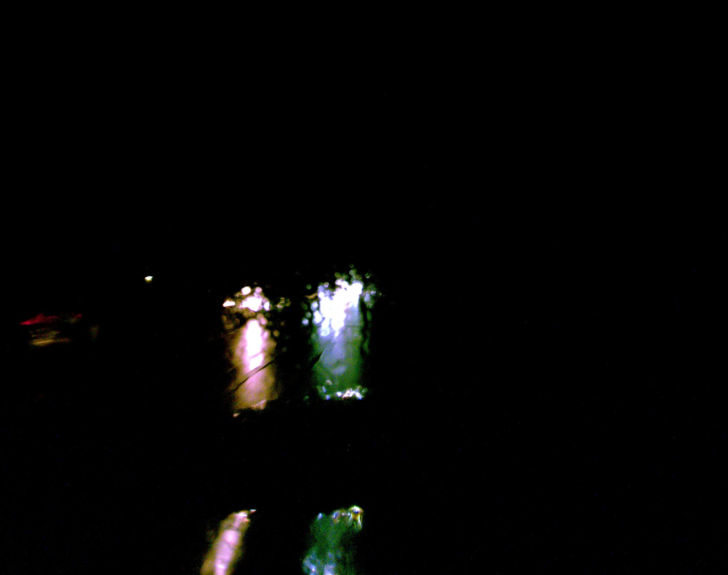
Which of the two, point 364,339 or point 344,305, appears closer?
point 364,339

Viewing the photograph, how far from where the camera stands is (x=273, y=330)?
10222mm

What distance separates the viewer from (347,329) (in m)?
10.4

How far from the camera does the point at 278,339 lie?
8.43 m

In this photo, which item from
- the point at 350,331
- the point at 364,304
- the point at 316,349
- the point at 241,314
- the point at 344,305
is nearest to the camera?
the point at 316,349

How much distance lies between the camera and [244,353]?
6.63 meters

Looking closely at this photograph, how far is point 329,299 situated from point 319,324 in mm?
16506

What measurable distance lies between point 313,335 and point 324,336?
1.78 feet

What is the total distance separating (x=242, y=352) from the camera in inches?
266

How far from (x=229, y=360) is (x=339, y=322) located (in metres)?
6.98

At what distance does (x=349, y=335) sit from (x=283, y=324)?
4.15m

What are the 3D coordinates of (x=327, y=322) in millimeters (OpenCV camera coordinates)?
(-1987, 1735, 13100)

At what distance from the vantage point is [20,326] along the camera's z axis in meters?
5.38

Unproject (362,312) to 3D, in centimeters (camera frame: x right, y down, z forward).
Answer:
(-42, 173, 1781)

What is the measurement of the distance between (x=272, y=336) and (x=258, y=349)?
6.22ft

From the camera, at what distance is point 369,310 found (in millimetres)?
19692

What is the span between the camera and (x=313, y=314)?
56.5 ft

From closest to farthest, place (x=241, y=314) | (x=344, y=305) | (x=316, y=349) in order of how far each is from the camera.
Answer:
(x=316, y=349)
(x=241, y=314)
(x=344, y=305)

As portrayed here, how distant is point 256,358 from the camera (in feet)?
20.8

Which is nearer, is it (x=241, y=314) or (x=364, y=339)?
(x=364, y=339)

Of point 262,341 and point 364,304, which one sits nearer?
point 262,341

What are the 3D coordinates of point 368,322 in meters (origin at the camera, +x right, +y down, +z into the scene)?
(-0.02, 1.66, 12.36)

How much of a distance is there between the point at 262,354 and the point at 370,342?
9.80 ft
